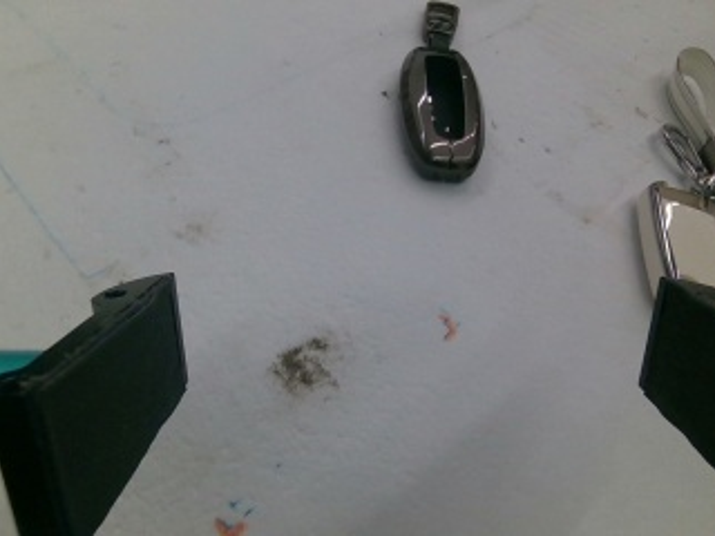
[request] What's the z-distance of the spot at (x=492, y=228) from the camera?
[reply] 21.2 centimeters.
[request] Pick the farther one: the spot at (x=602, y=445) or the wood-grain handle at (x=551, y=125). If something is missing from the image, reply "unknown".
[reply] unknown
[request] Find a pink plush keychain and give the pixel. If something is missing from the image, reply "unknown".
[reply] unknown
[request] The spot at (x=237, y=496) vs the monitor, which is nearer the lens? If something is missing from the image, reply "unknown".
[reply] unknown
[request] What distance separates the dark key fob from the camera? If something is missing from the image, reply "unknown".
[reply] 22.9 centimeters.
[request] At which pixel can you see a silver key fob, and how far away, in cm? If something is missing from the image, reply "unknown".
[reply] (x=698, y=240), 20.1 centimeters
